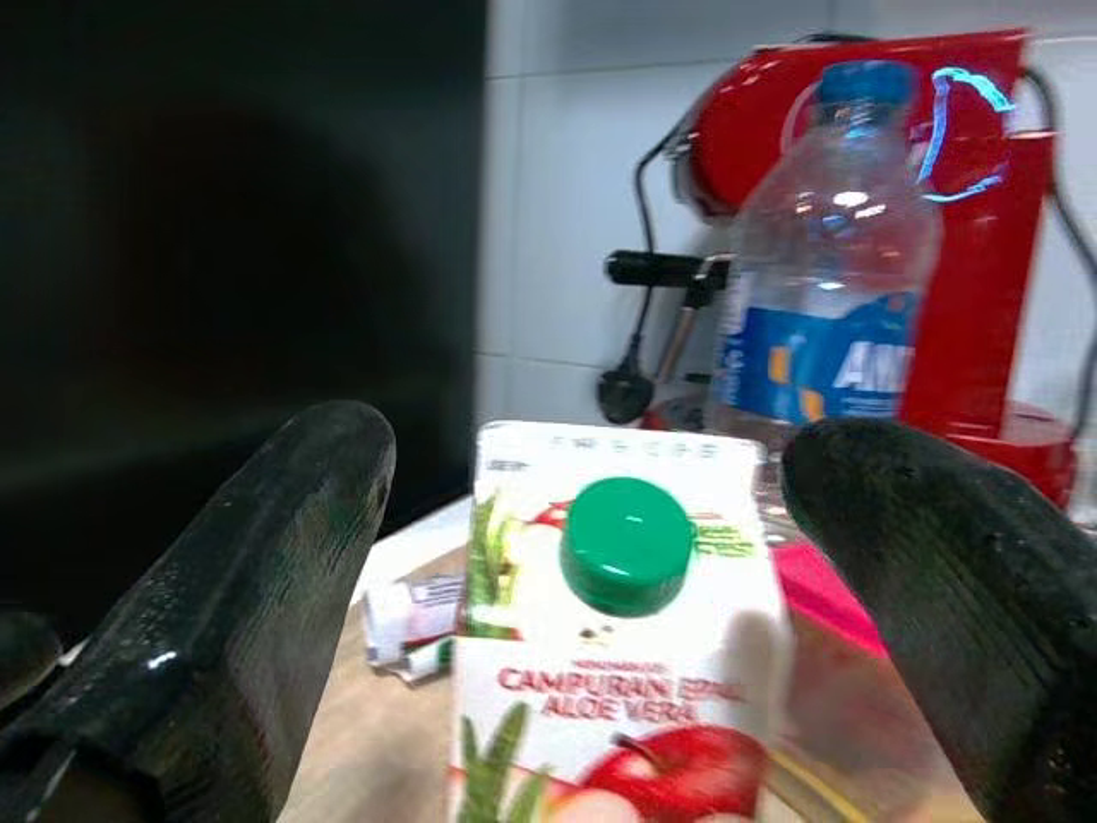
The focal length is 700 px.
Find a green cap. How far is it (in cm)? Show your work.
Position in the image: (629, 544)
Opposite edges: (602, 610), (648, 483)
Span in pixels = √((648 - 602)² + (610 - 483)²) = 135 px
Physical span ≈ 2.8 cm
Depth = focal length · physical span / span in pixels = 700 · 2.8 / 135 = 14.5 cm
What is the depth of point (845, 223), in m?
0.218
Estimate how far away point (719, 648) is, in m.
0.139
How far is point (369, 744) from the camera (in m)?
0.204
